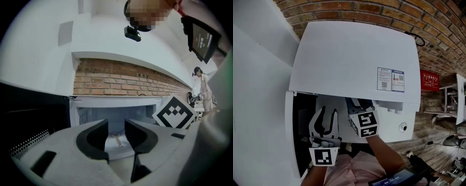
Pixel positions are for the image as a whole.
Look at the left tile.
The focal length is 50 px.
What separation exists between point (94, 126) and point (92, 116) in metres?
0.338

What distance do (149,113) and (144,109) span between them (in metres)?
0.034

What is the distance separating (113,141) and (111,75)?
1.773 feet

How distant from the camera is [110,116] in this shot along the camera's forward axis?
0.401 metres

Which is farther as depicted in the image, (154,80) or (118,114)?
(154,80)

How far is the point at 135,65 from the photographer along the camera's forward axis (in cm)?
66.4

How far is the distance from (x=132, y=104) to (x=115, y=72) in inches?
19.29

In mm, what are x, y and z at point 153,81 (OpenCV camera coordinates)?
(531, -159, 703)

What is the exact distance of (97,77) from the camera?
521mm

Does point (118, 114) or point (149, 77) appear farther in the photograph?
point (149, 77)

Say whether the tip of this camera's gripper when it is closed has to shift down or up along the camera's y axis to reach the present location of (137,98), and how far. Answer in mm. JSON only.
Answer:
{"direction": "up", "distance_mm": 32}

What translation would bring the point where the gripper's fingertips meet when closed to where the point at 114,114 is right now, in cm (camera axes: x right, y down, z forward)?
(-2.9, 11.7, 29.9)

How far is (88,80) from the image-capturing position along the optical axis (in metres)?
0.496

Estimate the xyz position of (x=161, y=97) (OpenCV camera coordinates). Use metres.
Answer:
(0.192, 0.020, 0.197)

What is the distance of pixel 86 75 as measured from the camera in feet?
1.631

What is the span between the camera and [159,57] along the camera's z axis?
627 millimetres

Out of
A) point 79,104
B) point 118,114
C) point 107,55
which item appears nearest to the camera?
point 79,104

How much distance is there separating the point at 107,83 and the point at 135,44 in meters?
0.592

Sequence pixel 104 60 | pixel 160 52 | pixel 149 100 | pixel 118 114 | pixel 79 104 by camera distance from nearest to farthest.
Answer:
pixel 79 104, pixel 149 100, pixel 118 114, pixel 104 60, pixel 160 52

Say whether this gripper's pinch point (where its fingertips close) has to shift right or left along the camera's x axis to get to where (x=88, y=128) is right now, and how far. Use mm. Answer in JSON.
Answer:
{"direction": "left", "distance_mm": 50}

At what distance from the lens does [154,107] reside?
19.5 centimetres

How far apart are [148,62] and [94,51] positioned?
57.7cm

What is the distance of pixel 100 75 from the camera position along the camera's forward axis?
0.531 meters

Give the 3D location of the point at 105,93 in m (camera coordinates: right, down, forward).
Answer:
(-0.109, 0.007, 0.516)

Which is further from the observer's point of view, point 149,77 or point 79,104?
point 149,77

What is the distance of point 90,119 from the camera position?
33.5cm

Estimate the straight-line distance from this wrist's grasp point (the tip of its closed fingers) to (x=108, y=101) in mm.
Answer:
60
